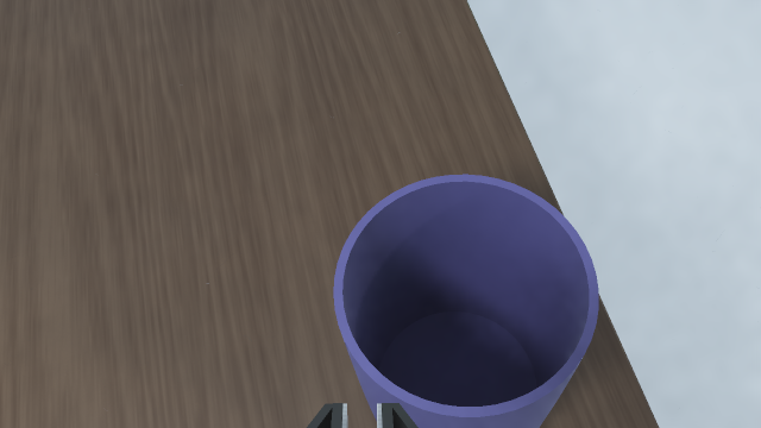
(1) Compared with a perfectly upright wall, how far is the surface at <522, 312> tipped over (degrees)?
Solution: 2 degrees.
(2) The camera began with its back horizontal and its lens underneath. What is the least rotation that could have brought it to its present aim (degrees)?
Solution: 30 degrees.
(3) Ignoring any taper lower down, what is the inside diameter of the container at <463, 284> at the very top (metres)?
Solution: 0.103 m.
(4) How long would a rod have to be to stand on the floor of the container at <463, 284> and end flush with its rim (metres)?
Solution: 0.152 m.
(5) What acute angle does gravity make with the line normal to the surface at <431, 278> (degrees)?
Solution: 89 degrees.
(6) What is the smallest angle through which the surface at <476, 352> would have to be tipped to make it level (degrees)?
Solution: 0 degrees.
